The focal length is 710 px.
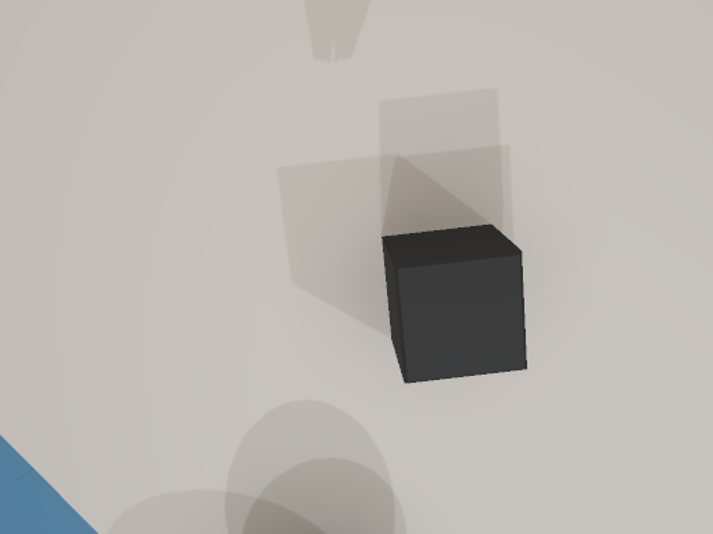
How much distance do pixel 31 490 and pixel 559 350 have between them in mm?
195

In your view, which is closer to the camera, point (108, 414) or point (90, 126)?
point (90, 126)

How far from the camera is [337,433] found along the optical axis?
0.255 metres

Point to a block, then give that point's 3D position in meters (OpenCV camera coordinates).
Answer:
(455, 303), at (0.029, 0.010, 0.205)

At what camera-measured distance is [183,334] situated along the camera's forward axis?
9.50 inches

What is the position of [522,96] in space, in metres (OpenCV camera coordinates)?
(0.053, -0.055, 0.226)

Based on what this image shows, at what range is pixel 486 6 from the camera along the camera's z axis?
0.218 meters

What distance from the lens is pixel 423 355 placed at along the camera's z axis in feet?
0.685

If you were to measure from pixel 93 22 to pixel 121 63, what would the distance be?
1.4cm

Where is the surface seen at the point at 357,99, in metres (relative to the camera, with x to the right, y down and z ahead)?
(0.000, -0.053, 0.223)

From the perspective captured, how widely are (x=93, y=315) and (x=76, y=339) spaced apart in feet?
0.034

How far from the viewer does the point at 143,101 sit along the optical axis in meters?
0.219

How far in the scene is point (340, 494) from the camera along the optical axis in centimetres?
26.2

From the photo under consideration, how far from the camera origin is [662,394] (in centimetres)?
25.9

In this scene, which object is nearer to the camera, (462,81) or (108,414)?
(462,81)

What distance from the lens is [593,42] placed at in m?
0.223

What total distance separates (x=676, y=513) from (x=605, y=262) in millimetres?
106
